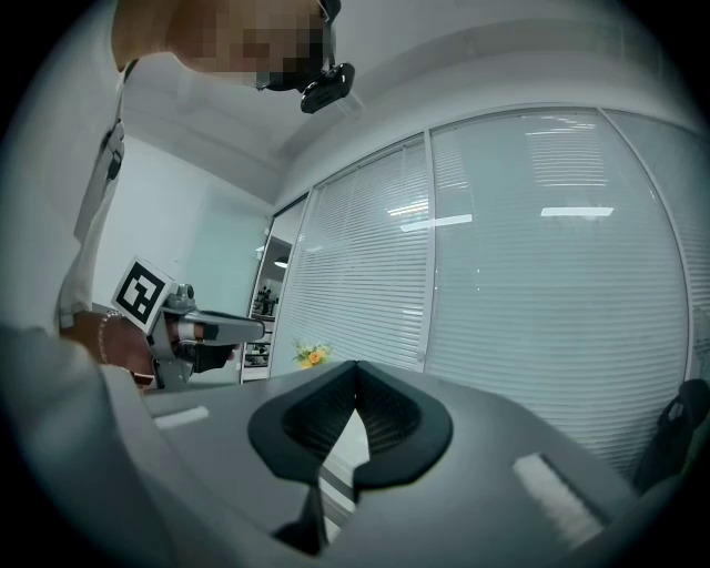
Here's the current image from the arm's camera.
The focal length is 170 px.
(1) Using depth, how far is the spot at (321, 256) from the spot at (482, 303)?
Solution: 90.5 cm.
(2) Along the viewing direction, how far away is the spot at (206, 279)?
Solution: 145.9 cm.
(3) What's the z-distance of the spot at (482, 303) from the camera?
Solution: 45.6 cm.
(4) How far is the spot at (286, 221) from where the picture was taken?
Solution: 197.2 cm.
